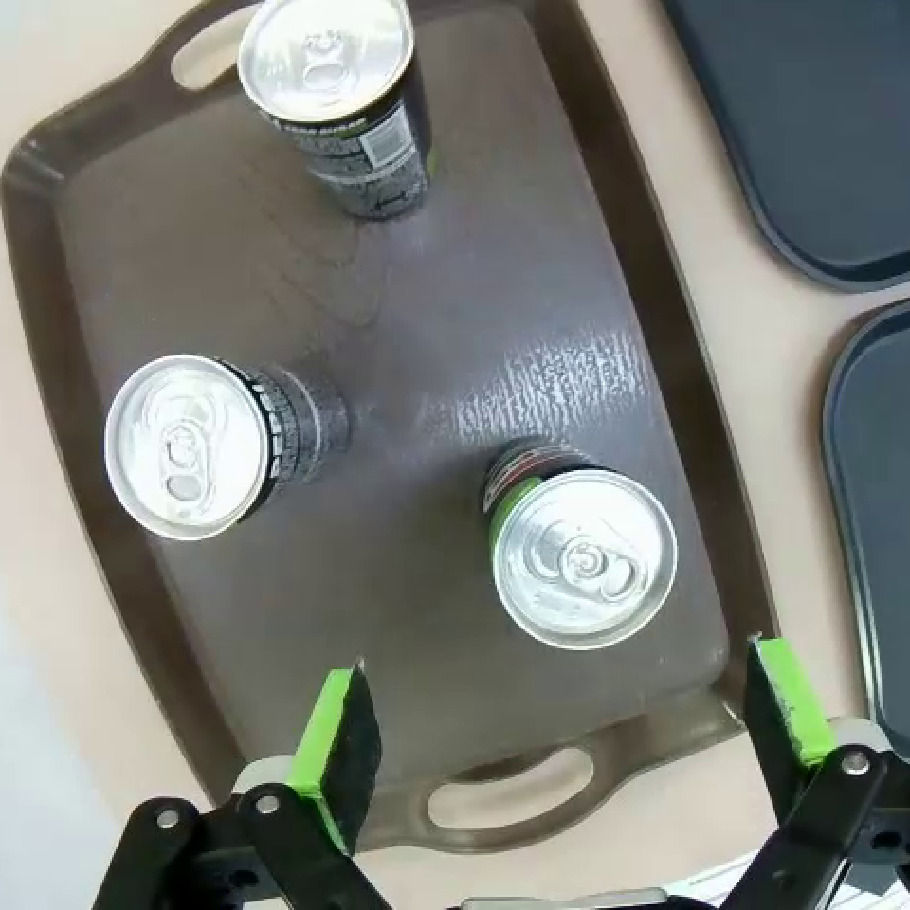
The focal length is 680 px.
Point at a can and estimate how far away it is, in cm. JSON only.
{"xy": [581, 554], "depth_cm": 18.8}
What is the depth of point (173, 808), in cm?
8.9
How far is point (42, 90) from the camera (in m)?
0.252
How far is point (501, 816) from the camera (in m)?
0.318
